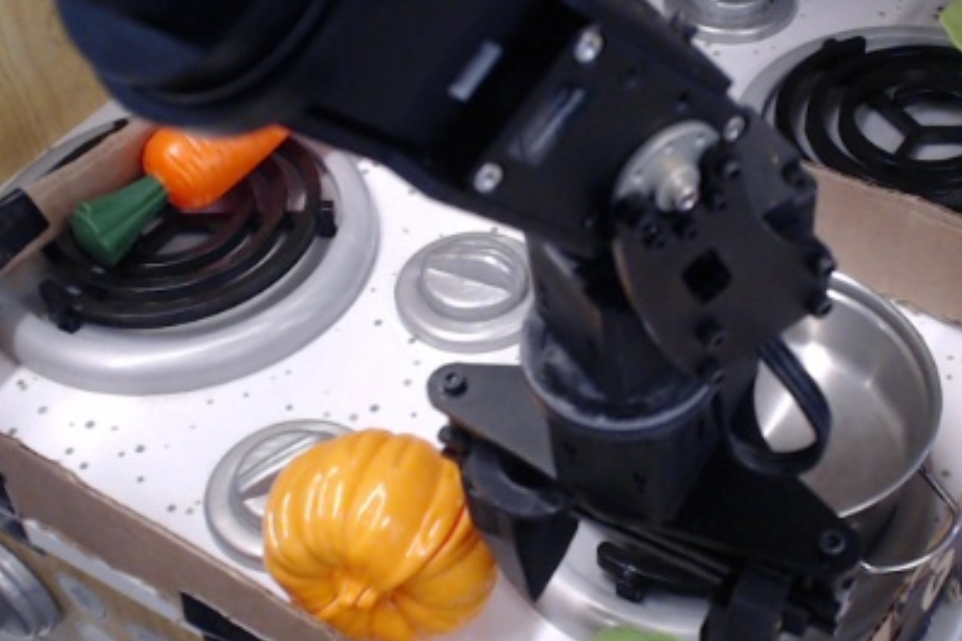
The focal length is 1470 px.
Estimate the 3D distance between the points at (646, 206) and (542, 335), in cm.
7.0
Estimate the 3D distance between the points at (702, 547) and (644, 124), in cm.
13.8
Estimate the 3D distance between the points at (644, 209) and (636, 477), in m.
0.092
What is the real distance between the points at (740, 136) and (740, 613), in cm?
12.8
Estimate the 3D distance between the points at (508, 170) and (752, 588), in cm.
14.3
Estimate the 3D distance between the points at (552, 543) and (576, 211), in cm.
17.0
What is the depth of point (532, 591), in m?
0.367
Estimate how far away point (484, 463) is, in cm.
33.4
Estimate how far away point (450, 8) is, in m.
0.183
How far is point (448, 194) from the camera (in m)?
0.197
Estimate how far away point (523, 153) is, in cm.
20.0
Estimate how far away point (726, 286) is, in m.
0.245
